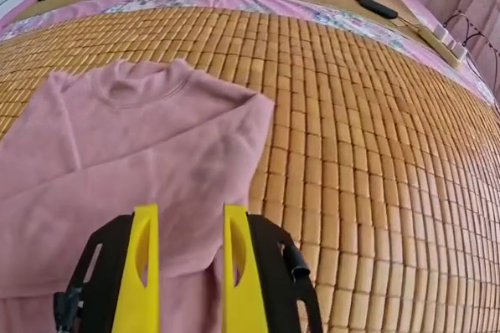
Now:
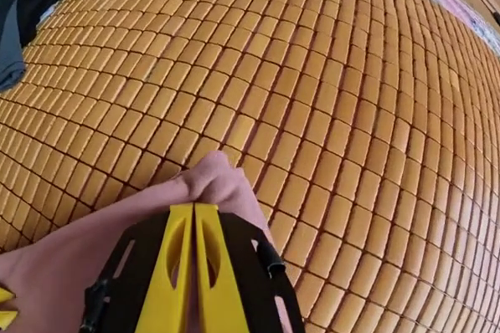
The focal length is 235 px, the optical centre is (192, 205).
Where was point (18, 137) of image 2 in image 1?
out of view
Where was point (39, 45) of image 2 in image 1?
out of view
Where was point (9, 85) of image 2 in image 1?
out of view
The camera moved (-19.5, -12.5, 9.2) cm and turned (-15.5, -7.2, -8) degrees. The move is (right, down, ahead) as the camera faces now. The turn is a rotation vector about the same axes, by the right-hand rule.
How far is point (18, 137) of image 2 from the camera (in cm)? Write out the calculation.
In image 1: out of view, so can't triangulate
Depth by eye ≈ 28.7 cm
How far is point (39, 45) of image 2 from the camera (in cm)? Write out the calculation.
In image 1: out of view, so can't triangulate
Depth by eye ≈ 32.5 cm
